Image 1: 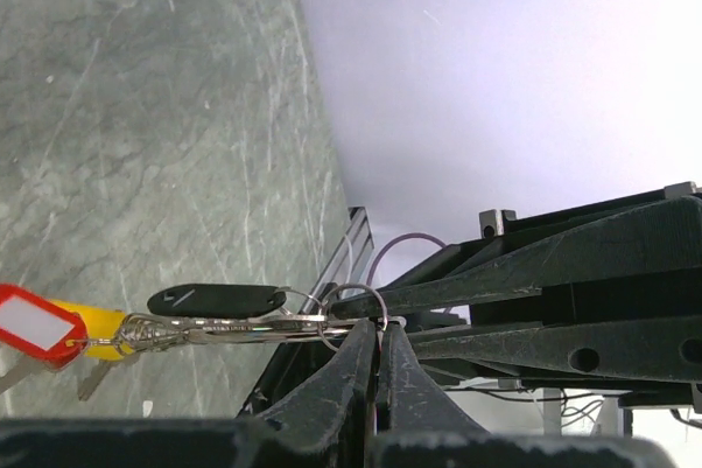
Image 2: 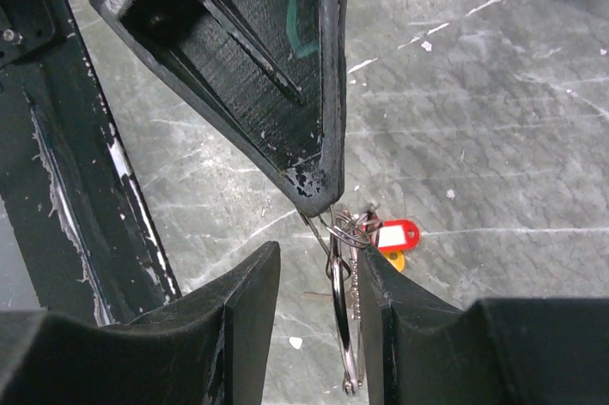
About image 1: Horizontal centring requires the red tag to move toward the right.
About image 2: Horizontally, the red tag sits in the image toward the right.
